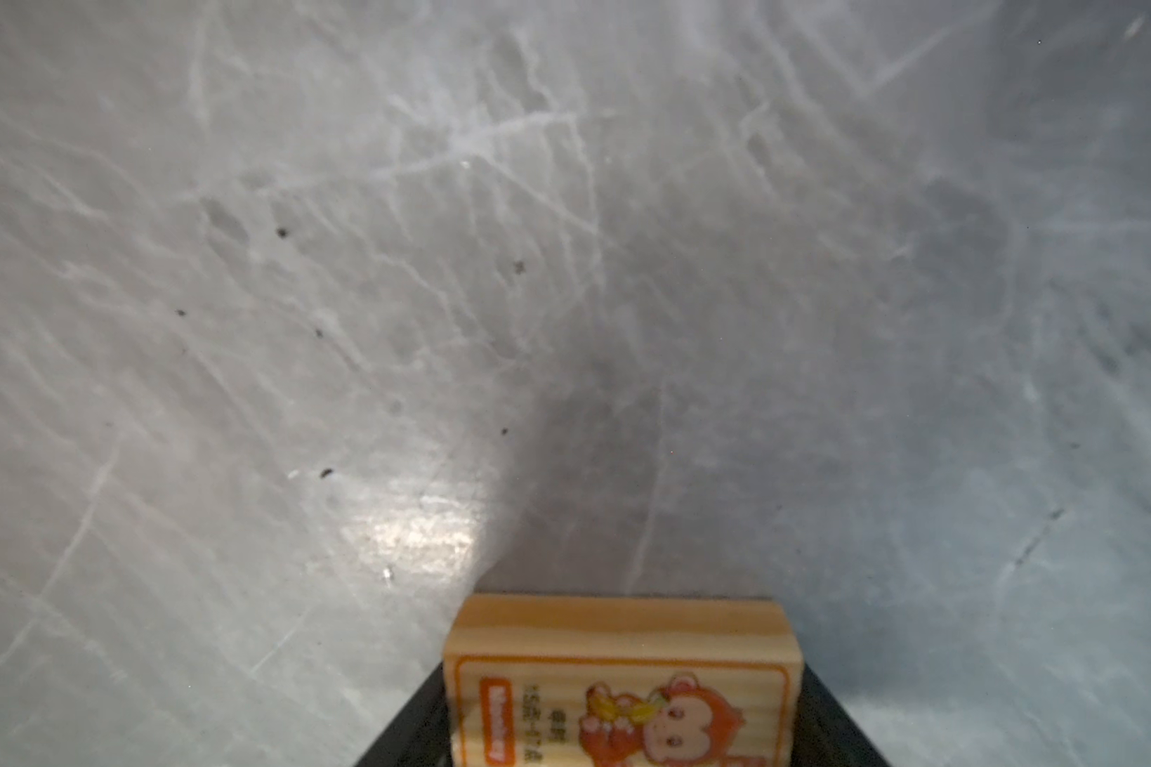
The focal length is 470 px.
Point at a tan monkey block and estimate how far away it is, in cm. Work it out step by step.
Position in the image: (602, 692)
Edge pixels: (446, 690), (796, 698)
Span in the image = √((796 − 446)² + (698 − 690)²) = 350 px
Real span ≈ 5.8 cm
Distance = focal length × real span ÷ span in the image = 470 × 5.8 ÷ 350 = 7.8 cm
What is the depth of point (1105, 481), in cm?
8.5
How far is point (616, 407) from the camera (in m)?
0.082
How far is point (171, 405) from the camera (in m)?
0.083
